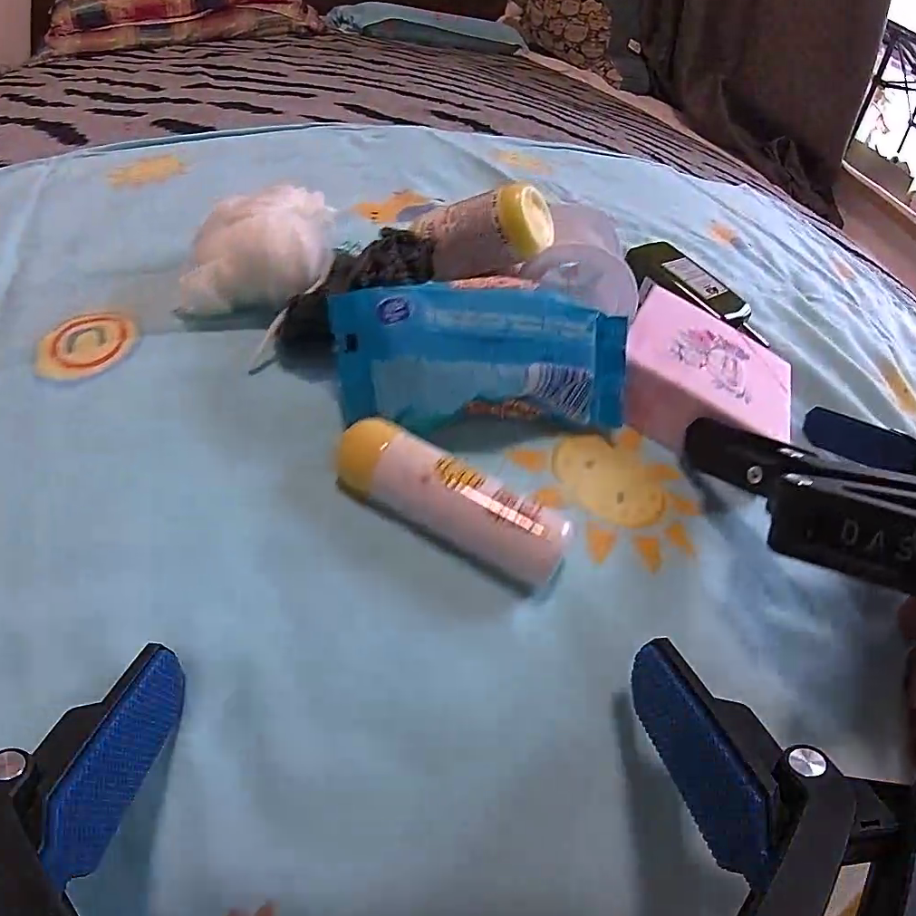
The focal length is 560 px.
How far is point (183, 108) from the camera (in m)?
0.443
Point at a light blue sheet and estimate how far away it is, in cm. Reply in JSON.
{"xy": [412, 759], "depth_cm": 10.7}
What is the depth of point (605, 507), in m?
0.161
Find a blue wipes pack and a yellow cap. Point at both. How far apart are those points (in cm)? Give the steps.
Blue wipes pack: at (433, 354), depth ≈ 15.6 cm
Yellow cap: at (362, 444), depth ≈ 14.6 cm
Offset in the image plane ≈ 3.3 cm
Depth offset = 15.6 − 14.6 = 1.0 cm
Distance = √(offset in the image plane² + depth offset²) = √(3.3² + 1.0²) = 3.4 cm
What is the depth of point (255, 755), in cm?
10.2
